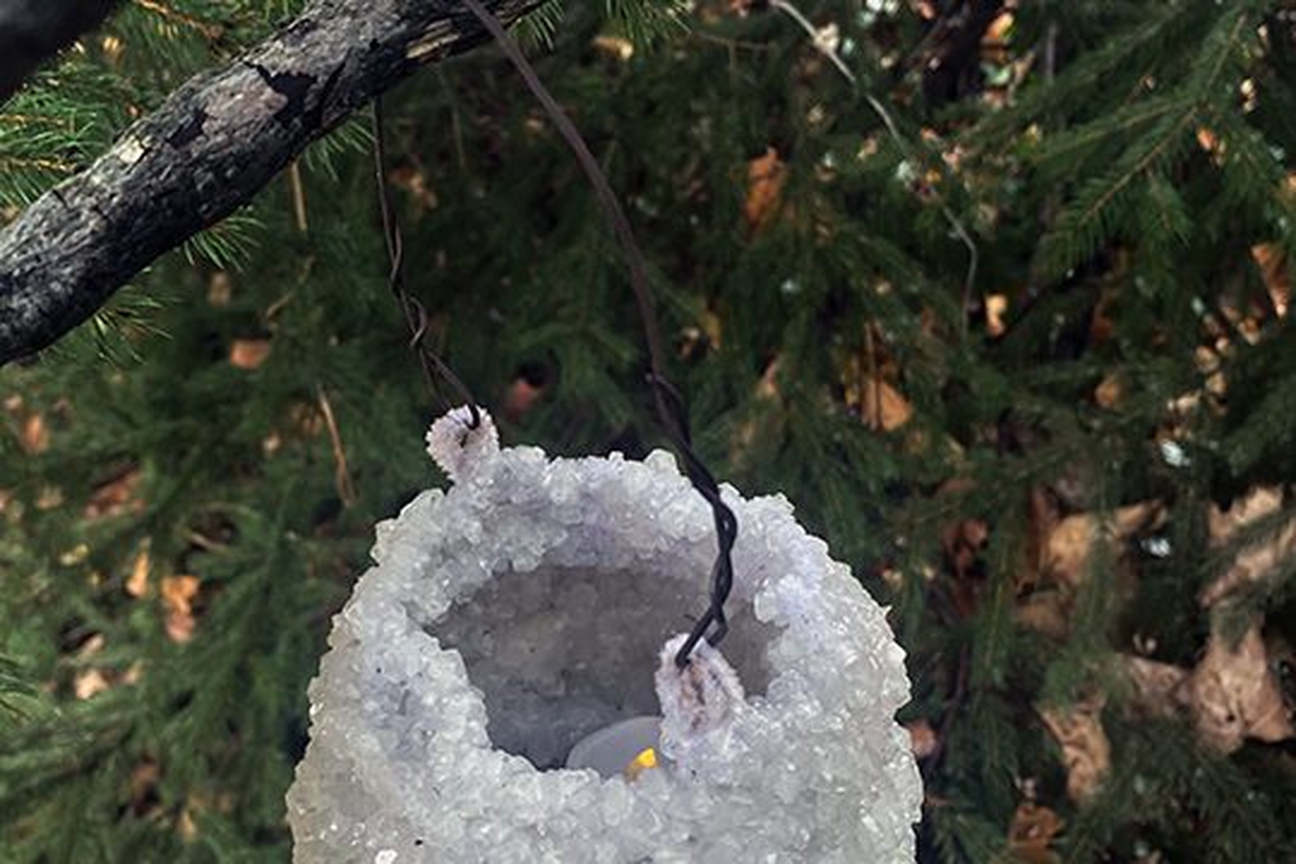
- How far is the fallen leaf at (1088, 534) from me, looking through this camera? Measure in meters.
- About 0.706 meters.
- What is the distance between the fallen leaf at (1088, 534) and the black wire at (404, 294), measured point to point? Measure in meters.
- About 0.392 meters.
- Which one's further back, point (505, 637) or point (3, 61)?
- Point (505, 637).
